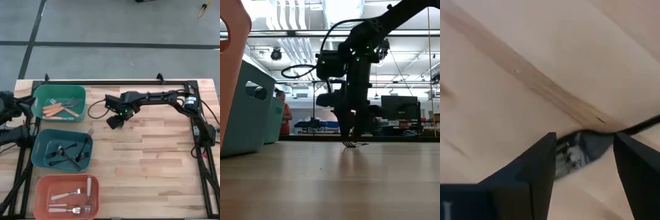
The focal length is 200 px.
> How far back from the lens is the black fork seen at (587, 145)?
Options: 12.3 cm | 5.7 cm
12.3 cm
> pixel (644, 116) or pixel (540, 180) nearer to camera
Options: pixel (644, 116) | pixel (540, 180)
pixel (540, 180)
> closer one? pixel (518, 112) / pixel (653, 23)
Options: pixel (518, 112) | pixel (653, 23)
pixel (653, 23)
> depth from camera for pixel (477, 138)
Options: 29.4 cm | 43.1 cm | 13.7 cm | 20.1 cm
13.7 cm
> What distance is pixel (496, 64) from the camera at?
Options: 12.2 cm | 19.1 cm
12.2 cm
> What's the range from the camera to pixel (522, 78)?
Options: 37.2 cm | 65.2 cm | 21.2 cm | 12.1 cm
12.1 cm
> How far from pixel (522, 78) is the black fork seen at (587, 145)?
Options: 5.7 cm | 3.5 cm
5.7 cm
